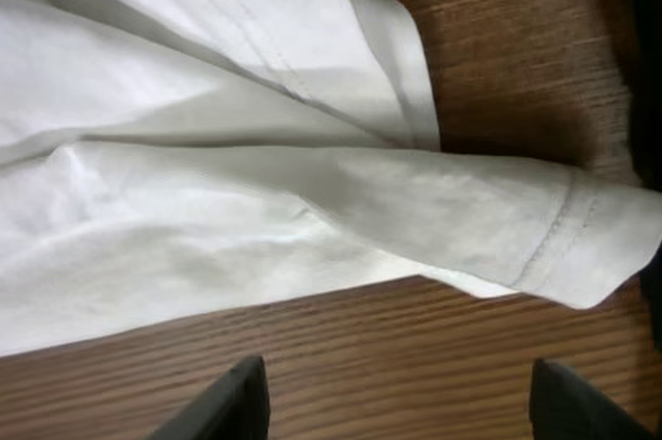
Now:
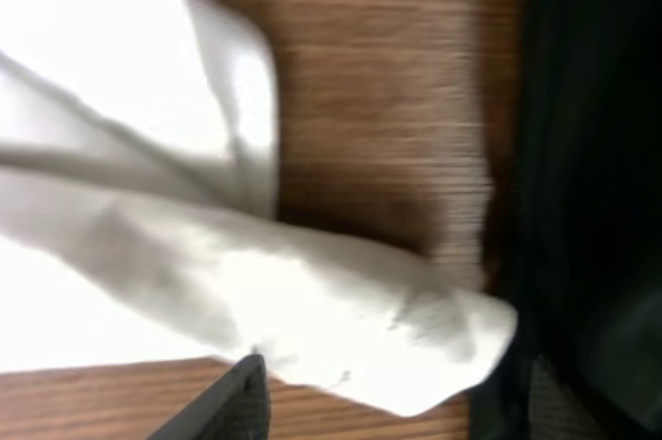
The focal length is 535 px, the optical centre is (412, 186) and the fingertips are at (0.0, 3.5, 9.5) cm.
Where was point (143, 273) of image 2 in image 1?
[355, 201]
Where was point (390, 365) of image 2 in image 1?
[562, 254]
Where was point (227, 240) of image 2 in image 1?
[408, 169]
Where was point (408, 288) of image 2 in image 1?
[565, 189]
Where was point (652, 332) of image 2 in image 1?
out of view
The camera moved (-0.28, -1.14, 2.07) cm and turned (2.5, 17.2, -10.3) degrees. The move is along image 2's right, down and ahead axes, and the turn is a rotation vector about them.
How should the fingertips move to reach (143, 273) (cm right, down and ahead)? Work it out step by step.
Match in image 1: (355, 201)
Lens distortion: small
With the camera's turn undone = (355, 201) rotated by (-2.5, -17.2, 10.3) degrees = (178, 200)
Disparity in y = 200 - 273 = -73 px
Pixels from centre = 200 - 186 = 14 px
Depth = (focal length * move down - pixels from centre * move ahead) / disparity = (535 * (-1.14) - 14 * 2.07) / (-73) = (-609.9 - 28.98) / (-73) = -638.88 / (-73) = 8.8 cm
Right of the camera = (x - centre x) * depth / focal length = (143 - 412) * 8.8 / 535 = -4.4 cm
Down from the camera = (y - centre y) * depth / focal length = (273 - 186) * 8.8 / 535 = 1.4 cm
From the fingertips = (right, down, depth) - fingertips = (-4.4, 1.4, 8.8) - (0.0, 3.5, 9.5) = (-4.4, -2.1, -0.7) cm
Between the fingers? no
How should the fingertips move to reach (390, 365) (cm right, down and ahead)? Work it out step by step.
Match in image 1: (562, 254)
Lens distortion: small
With the camera's turn undone = (562, 254) rotated by (-2.5, -17.2, 10.3) degrees = (383, 286)
Disparity in y = 286 - 365 = -79 px
Pixels from centre = 286 - 186 = 100 px
Depth = (focal length * move down - pixels from centre * move ahead) / disparity = (535 * (-1.14) - 100 * 2.07) / (-79) = (-609.9 - 207) / (-79) = -816.9 / (-79) = 10.3 cm
Right of the camera = (x - centre x) * depth / focal length = (390 - 412) * 10.3 / 535 = -0.4 cm
Down from the camera = (y - centre y) * depth / focal length = (365 - 186) * 10.3 / 535 = 3.4 cm
From the fingertips = (right, down, depth) - fingertips = (-0.4, 3.4, 10.3) - (0.0, 3.5, 9.5) = (-0.4, -0.1, 0.8) cm
Between the fingers? maybe
